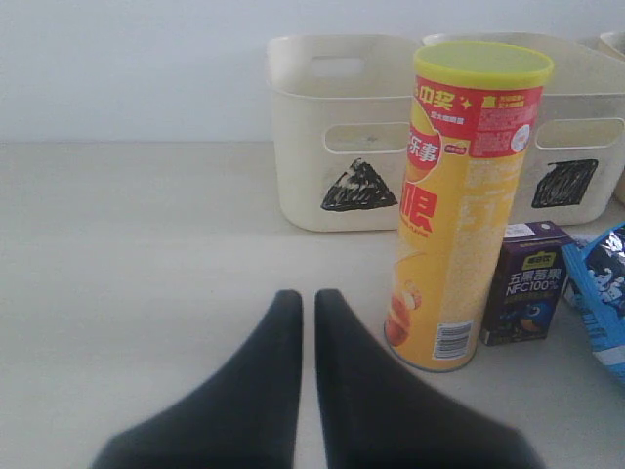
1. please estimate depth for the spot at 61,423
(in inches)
12 in
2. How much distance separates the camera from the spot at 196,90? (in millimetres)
646 mm
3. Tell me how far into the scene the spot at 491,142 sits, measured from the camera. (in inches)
9 in
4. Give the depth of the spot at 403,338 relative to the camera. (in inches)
13 in
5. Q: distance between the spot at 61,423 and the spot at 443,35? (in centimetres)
56 cm
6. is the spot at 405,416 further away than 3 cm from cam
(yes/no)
Yes
